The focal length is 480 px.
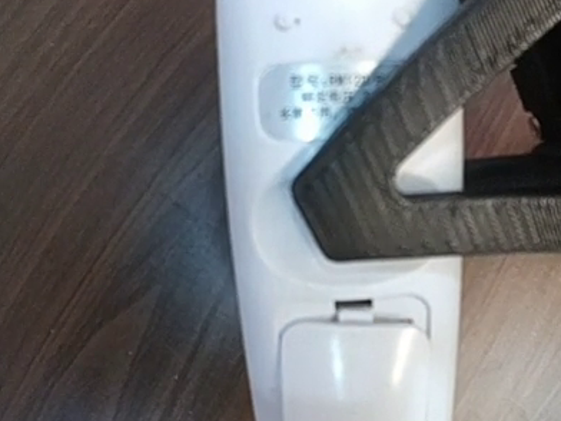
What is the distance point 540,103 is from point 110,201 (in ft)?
0.563

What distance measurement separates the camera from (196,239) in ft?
0.653

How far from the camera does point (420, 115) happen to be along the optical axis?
0.066m

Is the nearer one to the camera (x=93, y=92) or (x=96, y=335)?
(x=96, y=335)

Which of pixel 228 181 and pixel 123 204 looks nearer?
pixel 228 181

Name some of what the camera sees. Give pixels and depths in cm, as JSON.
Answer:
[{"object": "label", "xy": [306, 108], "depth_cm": 7.4}, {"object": "brown table", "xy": [49, 265], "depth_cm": 19.8}, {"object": "remote", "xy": [266, 194], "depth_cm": 7.9}, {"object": "battery cover", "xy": [357, 394], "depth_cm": 7.7}]

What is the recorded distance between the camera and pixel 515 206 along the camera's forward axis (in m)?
0.066

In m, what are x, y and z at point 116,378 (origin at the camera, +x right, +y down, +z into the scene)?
(-0.071, 0.069, 0.187)

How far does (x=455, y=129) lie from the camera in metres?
0.072

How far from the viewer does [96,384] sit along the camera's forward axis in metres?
0.187

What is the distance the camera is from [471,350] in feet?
0.612

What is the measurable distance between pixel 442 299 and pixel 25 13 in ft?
0.848

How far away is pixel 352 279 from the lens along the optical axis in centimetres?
7.9

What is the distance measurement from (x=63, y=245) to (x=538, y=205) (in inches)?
7.56

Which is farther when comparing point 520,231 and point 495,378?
point 495,378

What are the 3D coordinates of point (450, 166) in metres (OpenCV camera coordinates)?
(0.027, -0.007, 0.073)

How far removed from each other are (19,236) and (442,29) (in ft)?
0.665

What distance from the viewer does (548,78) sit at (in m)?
0.090
